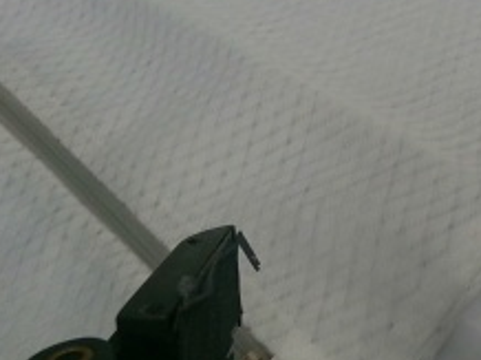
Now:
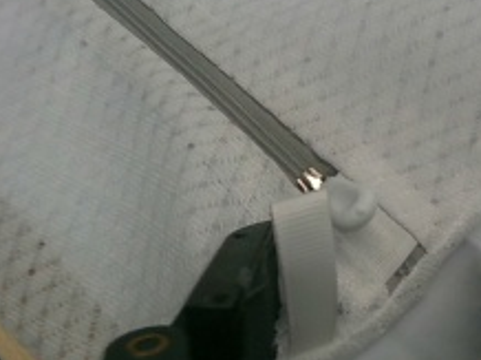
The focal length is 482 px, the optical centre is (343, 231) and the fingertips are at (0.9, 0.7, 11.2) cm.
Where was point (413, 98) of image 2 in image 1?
[339, 288]
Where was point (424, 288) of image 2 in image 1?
out of view
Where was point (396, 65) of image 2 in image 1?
[324, 260]
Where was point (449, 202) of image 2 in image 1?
out of view
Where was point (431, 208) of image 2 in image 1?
out of view
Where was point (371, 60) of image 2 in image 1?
[304, 256]
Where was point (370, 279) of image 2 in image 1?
out of view
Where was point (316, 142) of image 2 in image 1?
[255, 327]
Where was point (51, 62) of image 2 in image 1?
[37, 253]
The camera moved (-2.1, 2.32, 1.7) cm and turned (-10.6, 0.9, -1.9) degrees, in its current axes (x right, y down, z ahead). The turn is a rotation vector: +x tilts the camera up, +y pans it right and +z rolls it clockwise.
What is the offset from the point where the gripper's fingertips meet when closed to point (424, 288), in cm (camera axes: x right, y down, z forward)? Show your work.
Match in image 1: out of view, so can't triangulate
Depth by eye ≈ 10.5 cm
Right of the camera = (x - centre x) × depth / focal length = (424 - 343) × 10.5 / 482 = 1.8 cm
Down from the camera = (y - centre y) × depth / focal length = (288 - 231) × 10.5 / 482 = 1.2 cm
Offset = (right, down, depth) - fingertips = (1.8, 1.2, 10.5) - (0.9, 0.7, 11.2) = (0.9, 0.5, -0.7) cm
Between the fingers? yes
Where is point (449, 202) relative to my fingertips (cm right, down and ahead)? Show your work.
Match in image 1: out of view, so can't triangulate
Depth by eye ≈ 12.6 cm
Right of the camera = (x - centre x) × depth / focal length = (449 - 343) × 12.6 / 482 = 2.8 cm
Down from the camera = (y - centre y) × depth / focal length = (202 - 231) × 12.6 / 482 = -0.8 cm
Offset = (right, down, depth) - fingertips = (2.8, -0.8, 12.6) - (0.9, 0.7, 11.2) = (1.9, -1.5, 1.4) cm
Between the fingers? no
